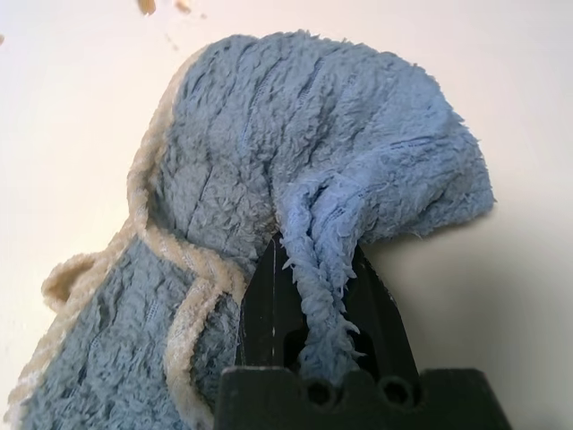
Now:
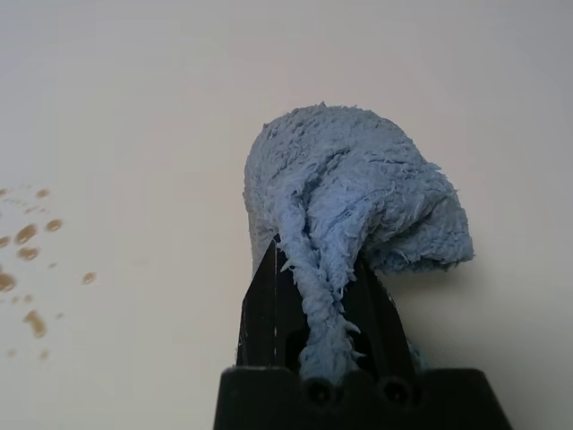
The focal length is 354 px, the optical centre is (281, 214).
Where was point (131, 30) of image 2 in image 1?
out of view
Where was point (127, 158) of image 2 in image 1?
out of view
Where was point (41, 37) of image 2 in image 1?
out of view
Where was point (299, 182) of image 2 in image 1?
moved
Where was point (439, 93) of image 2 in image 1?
out of view
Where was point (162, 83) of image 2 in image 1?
out of view
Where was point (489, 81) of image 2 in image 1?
out of view
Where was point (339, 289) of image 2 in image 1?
on the gripper
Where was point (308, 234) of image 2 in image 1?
moved
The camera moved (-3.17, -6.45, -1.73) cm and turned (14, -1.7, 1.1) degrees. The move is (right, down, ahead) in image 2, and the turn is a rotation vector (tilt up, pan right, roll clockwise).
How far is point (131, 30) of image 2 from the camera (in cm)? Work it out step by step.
Match in image 1: out of view, so can't triangulate
Depth by eye: about 34.3 cm
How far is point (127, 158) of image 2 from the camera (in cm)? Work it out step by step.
Match in image 1: out of view, so can't triangulate
Depth by eye: about 25.0 cm
